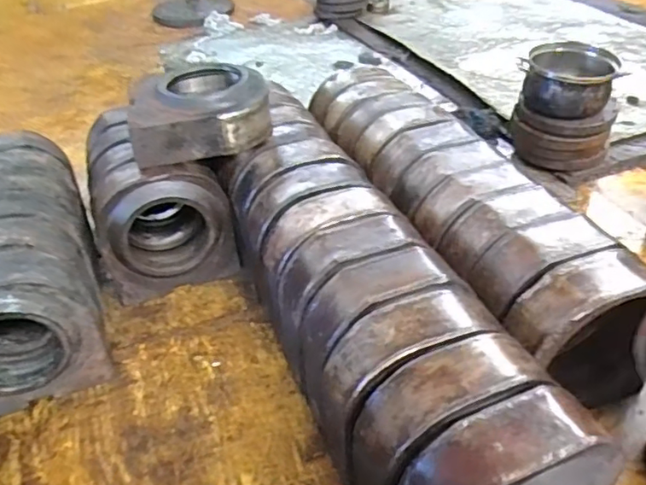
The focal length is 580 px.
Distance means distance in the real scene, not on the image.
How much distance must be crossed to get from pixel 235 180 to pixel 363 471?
2.306 ft

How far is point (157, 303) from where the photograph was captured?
1.33 metres

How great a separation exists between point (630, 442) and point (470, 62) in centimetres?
171.8

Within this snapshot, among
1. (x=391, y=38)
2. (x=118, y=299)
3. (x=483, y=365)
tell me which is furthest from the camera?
(x=391, y=38)

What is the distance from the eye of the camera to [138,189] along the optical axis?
1.19 meters

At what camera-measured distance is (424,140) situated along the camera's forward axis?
1249 millimetres

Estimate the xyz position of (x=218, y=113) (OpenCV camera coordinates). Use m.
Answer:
(-0.219, -0.270, 1.217)

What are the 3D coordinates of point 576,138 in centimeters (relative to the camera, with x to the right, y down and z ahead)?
(68.3, -28.0, 158.0)

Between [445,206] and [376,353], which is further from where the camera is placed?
[445,206]

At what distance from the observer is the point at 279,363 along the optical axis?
1164 millimetres

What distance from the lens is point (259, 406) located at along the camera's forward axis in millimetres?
1091

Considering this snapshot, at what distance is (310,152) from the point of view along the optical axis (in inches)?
47.95

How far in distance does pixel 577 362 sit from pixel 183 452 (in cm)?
75.2

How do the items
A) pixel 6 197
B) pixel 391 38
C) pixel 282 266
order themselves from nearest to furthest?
pixel 282 266 → pixel 6 197 → pixel 391 38

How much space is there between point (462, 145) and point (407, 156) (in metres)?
0.12

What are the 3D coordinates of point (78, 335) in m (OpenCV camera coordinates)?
(-0.443, 0.169, 1.040)

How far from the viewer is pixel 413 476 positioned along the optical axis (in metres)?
0.71

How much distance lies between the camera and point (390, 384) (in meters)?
0.77

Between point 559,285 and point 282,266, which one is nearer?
point 559,285

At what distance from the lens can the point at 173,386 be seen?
113.6cm

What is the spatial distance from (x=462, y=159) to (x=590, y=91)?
0.58m

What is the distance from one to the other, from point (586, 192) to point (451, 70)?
0.89m

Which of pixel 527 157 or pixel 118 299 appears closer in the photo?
pixel 118 299
